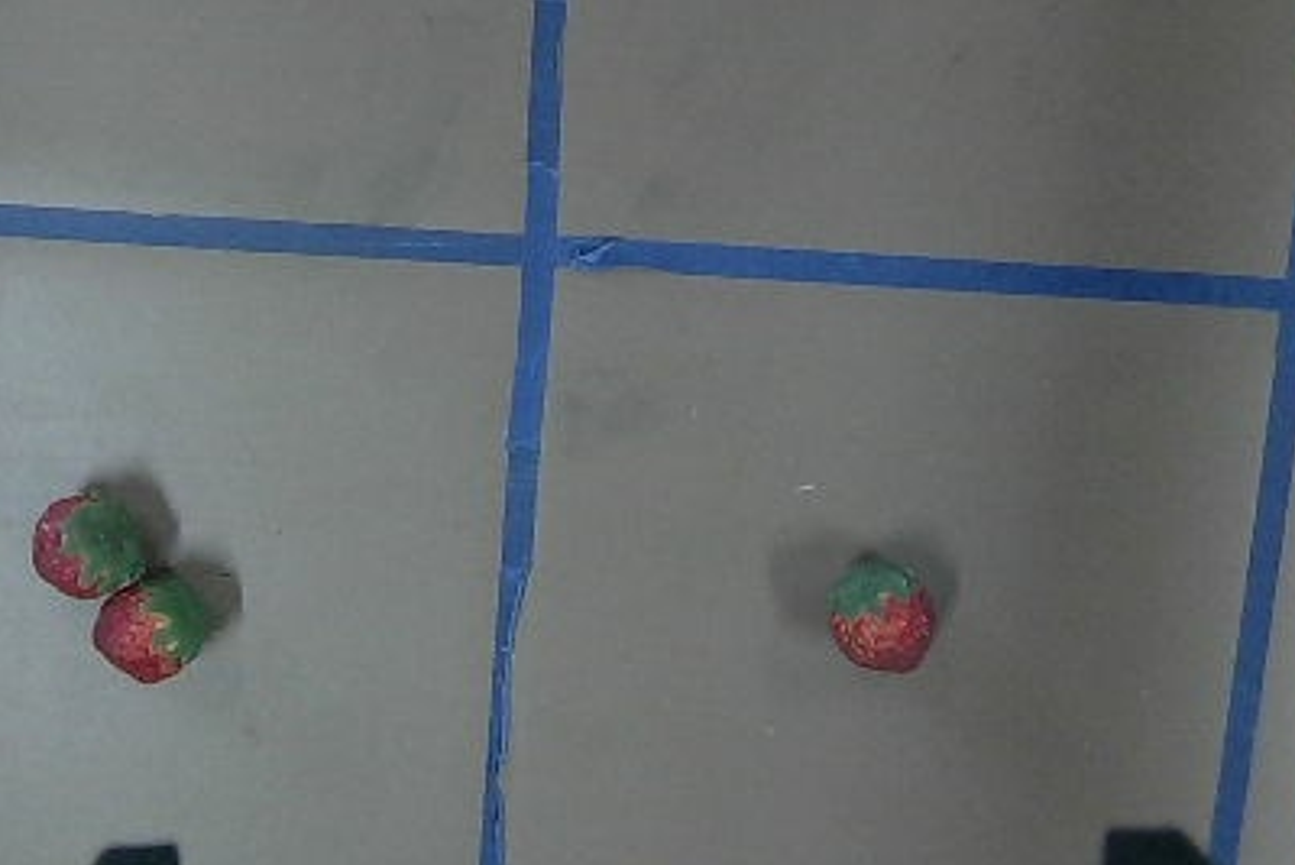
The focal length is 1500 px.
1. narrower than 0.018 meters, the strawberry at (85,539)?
No
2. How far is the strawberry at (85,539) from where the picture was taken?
Approx. 44.8 centimeters
